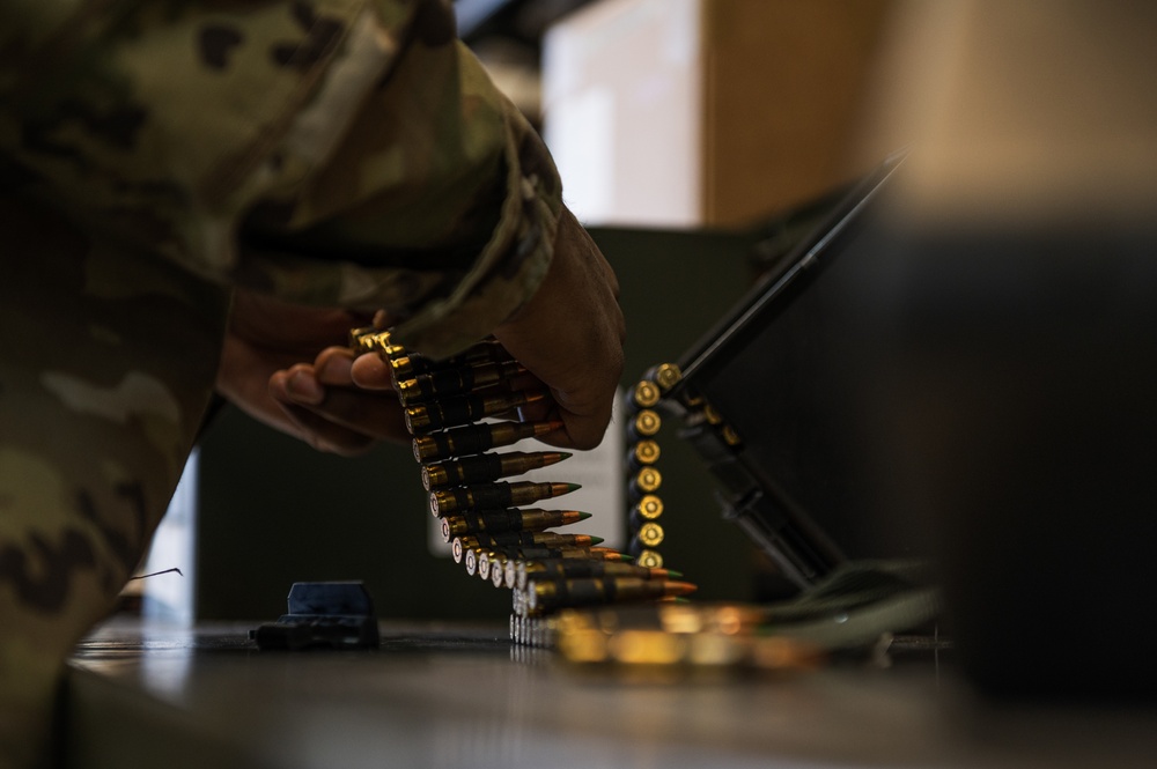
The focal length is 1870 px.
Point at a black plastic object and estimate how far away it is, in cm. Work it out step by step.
Location: (323, 619)
Edges: (249, 633), (373, 611)
Size in pixels = √((373 - 249)² + (633 - 611)²) = 126 px
Actual size ≈ 5.5 cm
Depth = focal length × actual size / size in pixels = 1870 × 5.5 / 126 = 81.6 cm
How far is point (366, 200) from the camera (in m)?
0.708
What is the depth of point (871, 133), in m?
0.540
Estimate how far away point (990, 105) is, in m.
0.531
